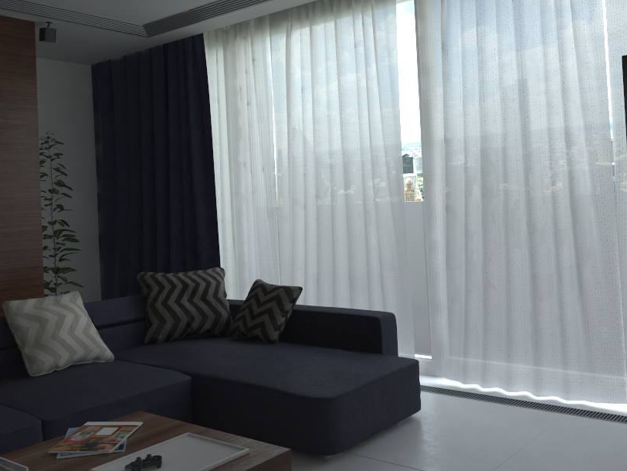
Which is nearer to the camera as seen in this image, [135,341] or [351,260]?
[135,341]

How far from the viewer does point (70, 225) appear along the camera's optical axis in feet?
20.4

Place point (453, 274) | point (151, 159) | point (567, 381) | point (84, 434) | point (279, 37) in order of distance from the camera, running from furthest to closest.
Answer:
point (151, 159), point (279, 37), point (453, 274), point (567, 381), point (84, 434)

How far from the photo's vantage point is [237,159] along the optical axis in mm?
5363

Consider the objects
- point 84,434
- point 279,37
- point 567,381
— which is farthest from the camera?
point 279,37

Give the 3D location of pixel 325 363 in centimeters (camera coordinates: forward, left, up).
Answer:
(356, -6, -66)

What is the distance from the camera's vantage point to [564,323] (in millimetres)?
3798

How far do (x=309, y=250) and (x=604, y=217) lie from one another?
207cm

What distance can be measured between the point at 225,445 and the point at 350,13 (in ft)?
10.7

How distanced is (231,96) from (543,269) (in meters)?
2.75

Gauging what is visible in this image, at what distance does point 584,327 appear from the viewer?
3.72 metres

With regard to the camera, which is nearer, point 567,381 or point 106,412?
point 106,412

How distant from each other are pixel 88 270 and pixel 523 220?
412cm

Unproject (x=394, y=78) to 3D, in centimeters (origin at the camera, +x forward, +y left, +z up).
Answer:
(441, -53, 103)

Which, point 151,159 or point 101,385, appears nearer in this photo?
point 101,385

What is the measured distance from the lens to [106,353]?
382cm

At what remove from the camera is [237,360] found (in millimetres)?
3690

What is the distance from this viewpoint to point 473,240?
4128mm

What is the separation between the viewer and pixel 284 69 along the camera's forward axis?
501 centimetres

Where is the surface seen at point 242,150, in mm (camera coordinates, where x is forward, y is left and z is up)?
(5373, 567, 675)

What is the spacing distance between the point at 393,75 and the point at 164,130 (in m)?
2.25

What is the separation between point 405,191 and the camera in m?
4.55

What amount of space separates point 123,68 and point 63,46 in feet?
2.03
